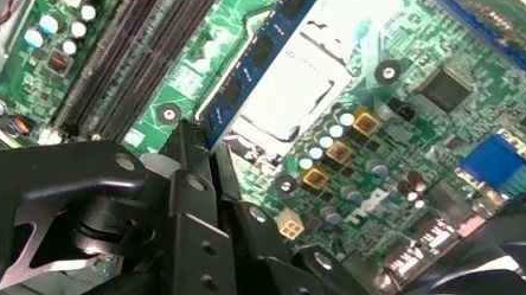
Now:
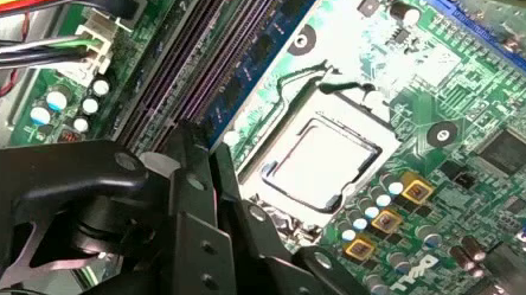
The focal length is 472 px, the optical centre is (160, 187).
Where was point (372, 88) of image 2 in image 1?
[326, 26]
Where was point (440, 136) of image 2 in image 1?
[386, 74]
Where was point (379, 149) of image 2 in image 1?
[332, 83]
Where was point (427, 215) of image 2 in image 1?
[376, 149]
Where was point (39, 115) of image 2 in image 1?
[33, 38]
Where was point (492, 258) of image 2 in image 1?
[433, 194]
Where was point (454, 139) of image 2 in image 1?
[398, 77]
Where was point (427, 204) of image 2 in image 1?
[376, 138]
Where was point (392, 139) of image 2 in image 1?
[344, 74]
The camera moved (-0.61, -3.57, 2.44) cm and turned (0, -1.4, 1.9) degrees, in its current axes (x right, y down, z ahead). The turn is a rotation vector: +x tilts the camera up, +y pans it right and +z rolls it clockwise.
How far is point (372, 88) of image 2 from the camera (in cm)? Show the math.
In image 1: (326, 26)
Lens distortion: small
With the camera's turn undone = (326, 26) rotated by (0, 1.4, -1.9) degrees = (334, 19)
Disparity in y = 19 - 88 = -69 px
Pixels from centre = 19 - 187 = -168 px
Depth = (focal length · move down - pixels from centre · move ahead) / disparity = (472 · (-3.57) - (-168) · 2.44) / (-69) = (-1685.04 - (-409.92)) / (-69) = -1275.12 / (-69) = 18.5 cm
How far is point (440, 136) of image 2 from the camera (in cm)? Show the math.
In image 1: (386, 74)
Lens distortion: small
With the camera's turn undone = (386, 74) rotated by (0, 1.4, -1.9) degrees = (396, 65)
Disparity in y = 65 - 136 = -71 px
Pixels from centre = 65 - 187 = -122 px
Depth = (focal length · move down - pixels from centre · move ahead) / disparity = (472 · (-3.57) - (-122) · 2.44) / (-71) = (-1685.04 - (-297.68)) / (-71) = -1387.36 / (-71) = 19.5 cm
